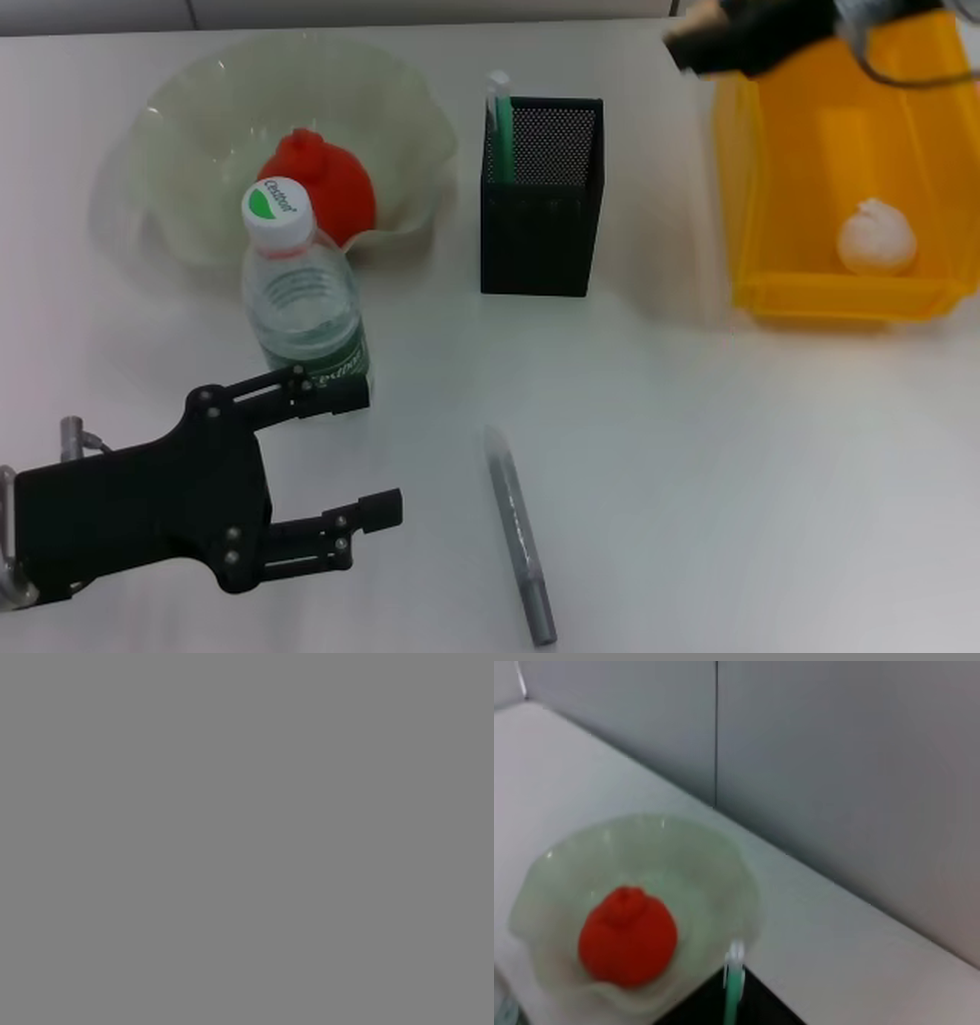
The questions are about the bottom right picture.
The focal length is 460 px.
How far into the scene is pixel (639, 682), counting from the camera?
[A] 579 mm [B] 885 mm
A
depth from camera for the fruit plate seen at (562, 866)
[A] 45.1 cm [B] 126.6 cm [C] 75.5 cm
A
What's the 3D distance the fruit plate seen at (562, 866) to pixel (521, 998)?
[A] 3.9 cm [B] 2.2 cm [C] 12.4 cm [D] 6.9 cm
C
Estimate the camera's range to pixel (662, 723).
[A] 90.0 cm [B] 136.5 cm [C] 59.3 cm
C
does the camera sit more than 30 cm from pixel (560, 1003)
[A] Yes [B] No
A
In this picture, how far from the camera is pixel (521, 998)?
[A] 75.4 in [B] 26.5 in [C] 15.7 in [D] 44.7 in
C
